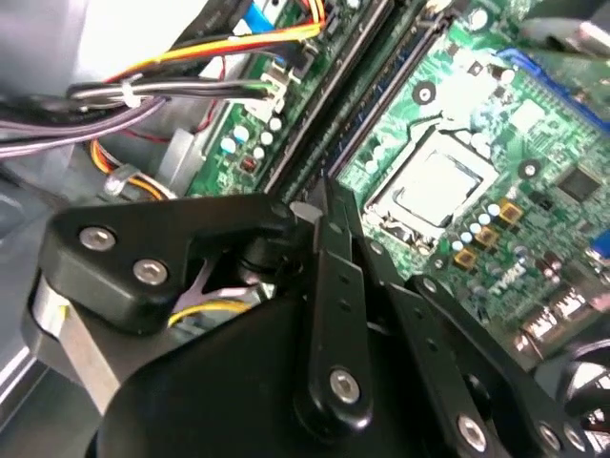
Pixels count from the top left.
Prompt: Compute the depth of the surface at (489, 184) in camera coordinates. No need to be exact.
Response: 8 in or so.

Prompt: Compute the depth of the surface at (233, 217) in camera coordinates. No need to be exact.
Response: 4 in or so.

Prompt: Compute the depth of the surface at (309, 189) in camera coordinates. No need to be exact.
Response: 8 in or so.

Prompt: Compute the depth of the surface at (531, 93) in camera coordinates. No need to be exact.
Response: 7 in or so.

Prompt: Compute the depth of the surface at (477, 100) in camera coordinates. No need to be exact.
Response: 8 in or so.

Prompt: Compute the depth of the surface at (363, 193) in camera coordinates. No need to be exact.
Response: 9 in or so.

